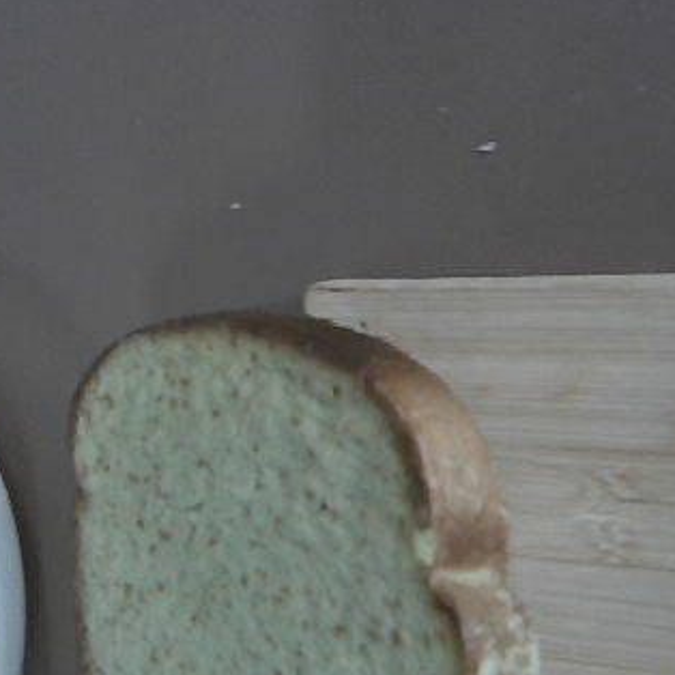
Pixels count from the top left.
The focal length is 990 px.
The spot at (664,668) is three centimetres above the work surface.
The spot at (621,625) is three centimetres above the work surface.
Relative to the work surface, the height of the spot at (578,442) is two centimetres.
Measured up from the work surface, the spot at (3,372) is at zero centimetres.
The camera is twenty-four centimetres above the work surface.
